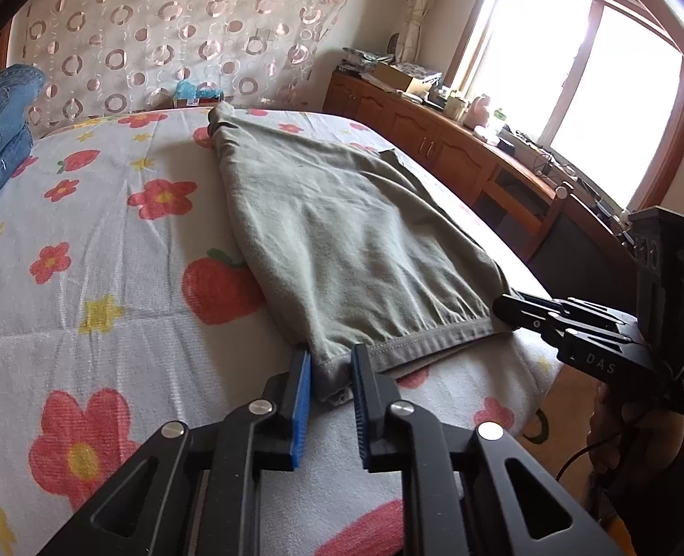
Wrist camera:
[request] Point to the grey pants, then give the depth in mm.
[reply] (339, 232), 187 mm
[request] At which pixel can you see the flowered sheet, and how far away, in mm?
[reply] (105, 250), 126 mm
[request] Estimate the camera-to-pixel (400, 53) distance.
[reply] 1487 mm
